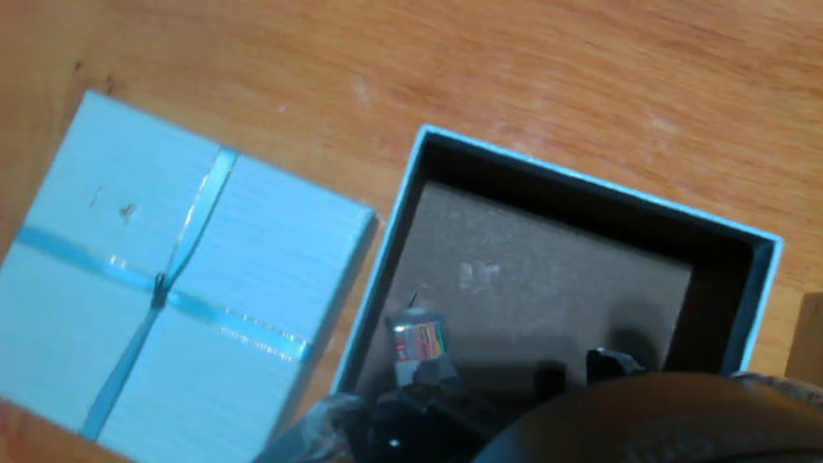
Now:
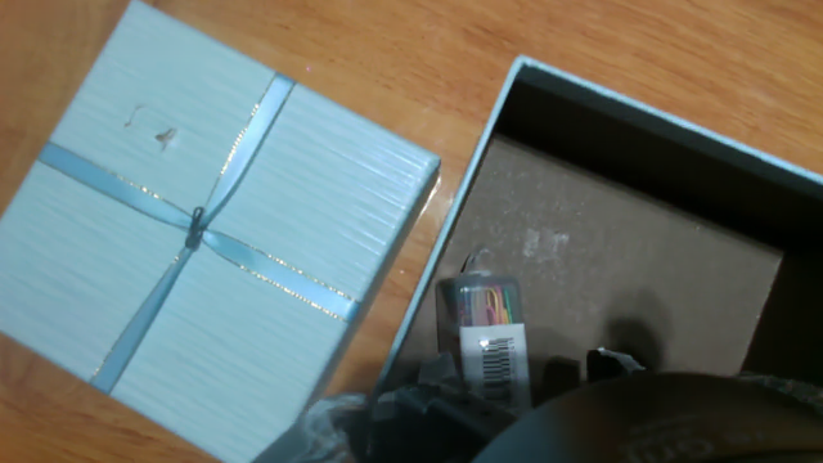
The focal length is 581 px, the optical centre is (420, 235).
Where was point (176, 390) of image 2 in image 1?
[153, 438]
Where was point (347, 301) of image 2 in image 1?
[300, 345]
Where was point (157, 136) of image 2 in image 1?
[119, 212]
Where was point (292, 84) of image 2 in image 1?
[236, 155]
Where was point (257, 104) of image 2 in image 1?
[206, 176]
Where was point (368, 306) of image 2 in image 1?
[323, 345]
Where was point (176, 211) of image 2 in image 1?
[141, 276]
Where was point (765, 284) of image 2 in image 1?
[678, 295]
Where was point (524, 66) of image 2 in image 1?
[427, 133]
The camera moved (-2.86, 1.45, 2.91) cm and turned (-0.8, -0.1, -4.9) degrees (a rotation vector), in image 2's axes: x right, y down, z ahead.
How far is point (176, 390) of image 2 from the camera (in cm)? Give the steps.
In image 1: (153, 438)
Lens distortion: small
Corrected for the turn = (153, 438) rotated by (0.8, 0.1, 4.9) degrees = (139, 405)
Shift in x = 139 - 176 = -37 px
Pixels from centre = 139 - 420 = -281 px
Depth = (focal length * move right - pixels from centre * move ahead) / shift = (581 * (-2.86) - (-281) * 2.91) / (-37) = (-1661.66 - (-817.71)) / (-37) = -843.95 / (-37) = 22.8 cm
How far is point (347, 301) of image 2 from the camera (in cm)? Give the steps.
In image 1: (300, 345)
Lens distortion: small
Corrected for the turn = (300, 345) rotated by (0.8, 0.1, 4.9) degrees = (293, 326)
Shift in x = 293 - 347 = -54 px
Pixels from centre = 293 - 420 = -127 px
Depth = (focal length * move right - pixels from centre * move ahead) / shift = (581 * (-2.86) - (-127) * 2.91) / (-54) = (-1661.66 - (-369.57)) / (-54) = -1292.09 / (-54) = 23.9 cm
